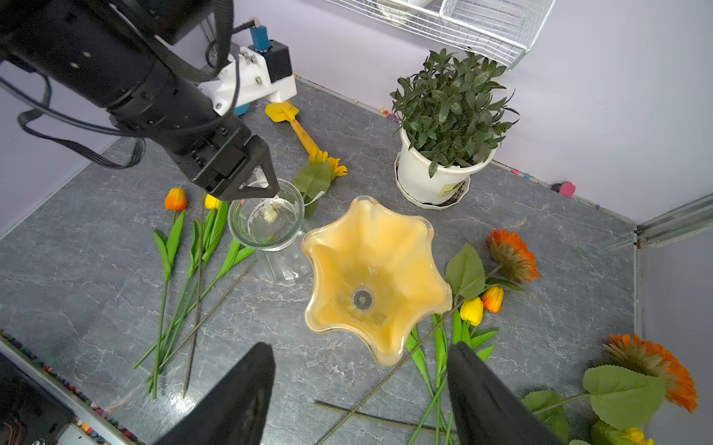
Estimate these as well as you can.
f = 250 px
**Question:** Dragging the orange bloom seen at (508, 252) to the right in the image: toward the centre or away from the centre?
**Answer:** away from the centre

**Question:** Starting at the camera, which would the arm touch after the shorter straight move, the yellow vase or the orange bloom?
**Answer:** the yellow vase

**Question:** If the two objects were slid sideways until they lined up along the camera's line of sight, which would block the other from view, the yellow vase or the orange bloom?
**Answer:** the yellow vase

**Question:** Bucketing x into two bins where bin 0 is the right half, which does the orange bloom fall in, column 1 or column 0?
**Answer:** column 0

